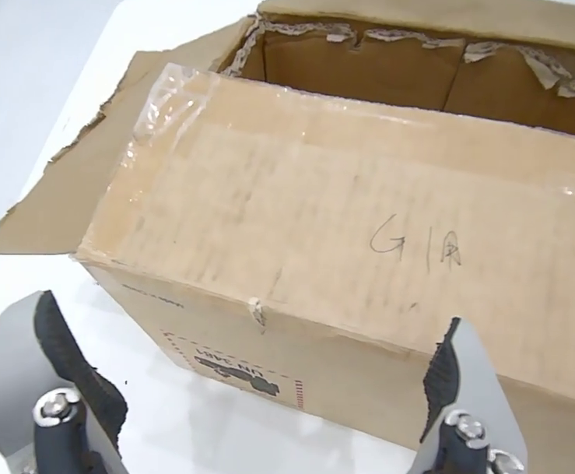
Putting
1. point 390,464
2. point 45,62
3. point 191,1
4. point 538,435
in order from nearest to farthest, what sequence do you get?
point 538,435 → point 390,464 → point 191,1 → point 45,62

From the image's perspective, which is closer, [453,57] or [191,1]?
[453,57]

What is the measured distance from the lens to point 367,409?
0.685ft

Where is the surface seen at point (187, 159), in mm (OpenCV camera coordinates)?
(-51, -39, 195)

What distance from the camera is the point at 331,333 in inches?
5.75

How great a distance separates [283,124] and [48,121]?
5.919 feet

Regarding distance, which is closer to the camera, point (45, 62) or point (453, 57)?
point (453, 57)

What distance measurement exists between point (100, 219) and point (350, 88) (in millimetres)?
223

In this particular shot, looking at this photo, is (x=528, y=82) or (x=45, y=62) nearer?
(x=528, y=82)

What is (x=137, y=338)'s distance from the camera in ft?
1.022

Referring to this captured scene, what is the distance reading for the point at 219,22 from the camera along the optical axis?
634mm

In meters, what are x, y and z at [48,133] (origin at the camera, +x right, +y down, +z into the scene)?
(-1.006, -0.442, 1.567)

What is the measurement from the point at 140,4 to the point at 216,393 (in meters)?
0.710

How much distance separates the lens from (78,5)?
2250 millimetres

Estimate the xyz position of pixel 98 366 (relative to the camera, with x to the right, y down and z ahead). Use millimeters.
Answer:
(-163, 110, 296)

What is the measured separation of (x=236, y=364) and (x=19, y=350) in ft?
0.520

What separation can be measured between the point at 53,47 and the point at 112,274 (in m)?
2.366

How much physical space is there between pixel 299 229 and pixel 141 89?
0.689 ft

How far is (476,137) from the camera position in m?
0.196

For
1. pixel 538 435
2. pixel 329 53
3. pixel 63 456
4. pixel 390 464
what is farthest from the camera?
pixel 329 53

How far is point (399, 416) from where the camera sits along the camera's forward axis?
19.9cm

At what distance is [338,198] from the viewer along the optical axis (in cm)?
17.8

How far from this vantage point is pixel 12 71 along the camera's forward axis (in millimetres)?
1875
